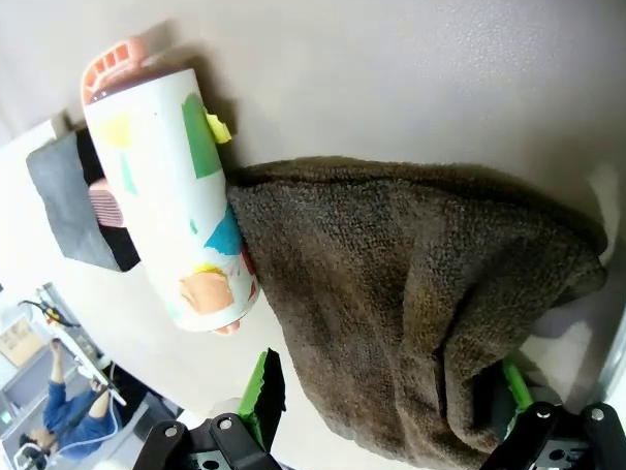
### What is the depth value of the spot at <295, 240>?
13.7 centimeters, roughly.

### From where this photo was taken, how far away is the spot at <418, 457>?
Close to 15.5 centimeters.

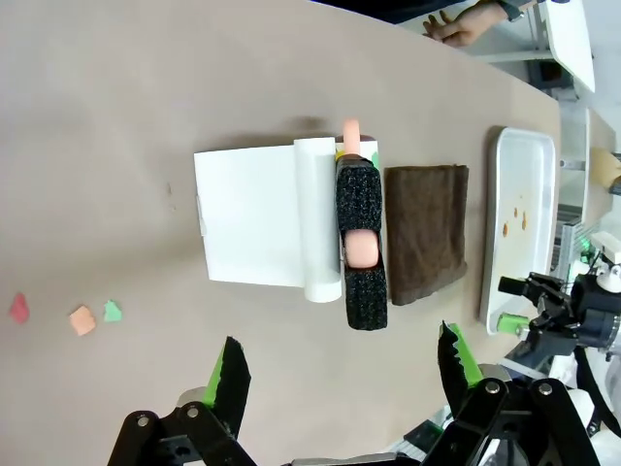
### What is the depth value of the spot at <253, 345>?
31.8 centimeters, roughly.

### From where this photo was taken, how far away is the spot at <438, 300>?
Close to 48.3 centimeters.

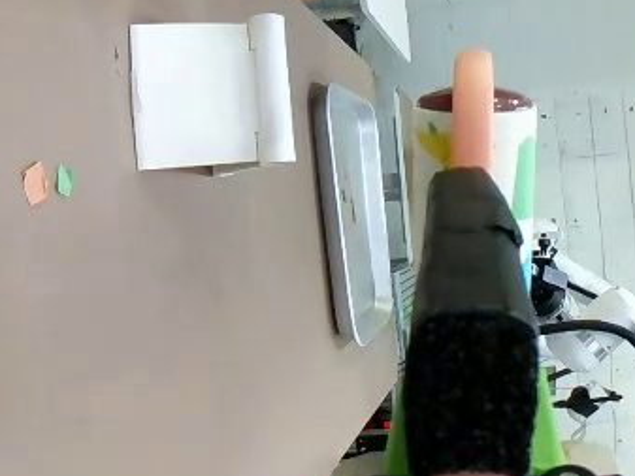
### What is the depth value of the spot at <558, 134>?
378.0 centimeters, roughly.

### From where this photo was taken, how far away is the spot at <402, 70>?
Close to 399.7 centimeters.

